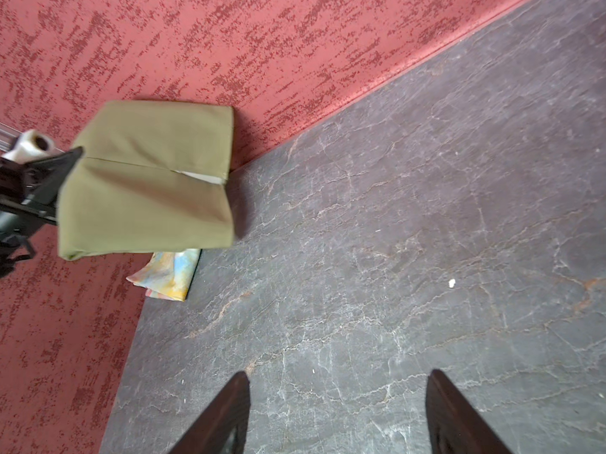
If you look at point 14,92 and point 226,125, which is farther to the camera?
point 14,92

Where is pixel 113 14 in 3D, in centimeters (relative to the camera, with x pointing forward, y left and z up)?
(39.6, 24.1, 25.6)

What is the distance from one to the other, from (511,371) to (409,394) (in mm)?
82

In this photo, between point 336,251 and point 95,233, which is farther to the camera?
point 95,233

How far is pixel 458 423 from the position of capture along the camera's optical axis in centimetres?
6.8

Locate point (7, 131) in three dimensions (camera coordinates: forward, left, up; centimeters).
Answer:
(61.5, 56.3, 17.1)

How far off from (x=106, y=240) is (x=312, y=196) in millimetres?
282

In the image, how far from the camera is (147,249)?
1.423ft

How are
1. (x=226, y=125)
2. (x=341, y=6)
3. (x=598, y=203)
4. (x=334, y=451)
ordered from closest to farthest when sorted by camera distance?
(x=598, y=203)
(x=334, y=451)
(x=341, y=6)
(x=226, y=125)

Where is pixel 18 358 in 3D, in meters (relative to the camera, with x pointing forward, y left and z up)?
(0.573, 0.505, -0.221)

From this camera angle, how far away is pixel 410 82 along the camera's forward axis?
36.9cm

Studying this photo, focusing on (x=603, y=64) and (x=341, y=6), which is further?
(x=341, y=6)

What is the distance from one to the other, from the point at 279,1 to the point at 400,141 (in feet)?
0.713

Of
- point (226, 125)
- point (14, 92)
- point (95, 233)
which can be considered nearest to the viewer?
point (95, 233)

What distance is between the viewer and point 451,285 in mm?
245

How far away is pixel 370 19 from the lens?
358mm

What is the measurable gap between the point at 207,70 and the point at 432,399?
0.491 metres

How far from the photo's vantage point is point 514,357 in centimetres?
19.7

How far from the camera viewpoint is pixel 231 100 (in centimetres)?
49.6

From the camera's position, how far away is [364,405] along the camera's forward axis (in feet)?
0.856

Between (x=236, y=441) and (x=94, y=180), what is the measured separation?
42.4 centimetres

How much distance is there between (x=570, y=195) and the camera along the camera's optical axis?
0.675 feet

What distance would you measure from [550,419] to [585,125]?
0.215 m
